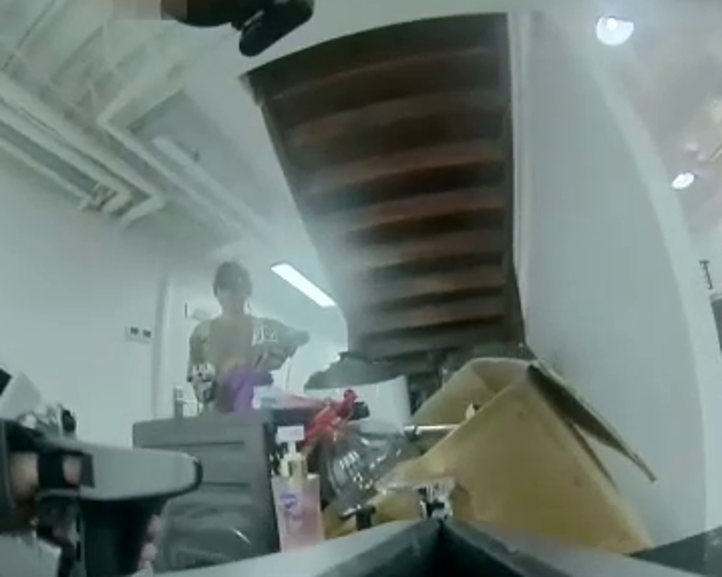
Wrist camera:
estimated depth of the surface at (x=405, y=276) ... 7.2 feet
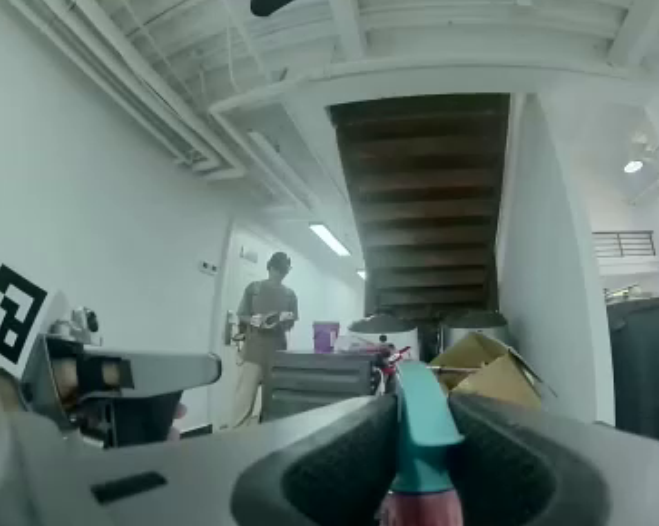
estimated depth of the surface at (x=500, y=200) ... 5.9 feet
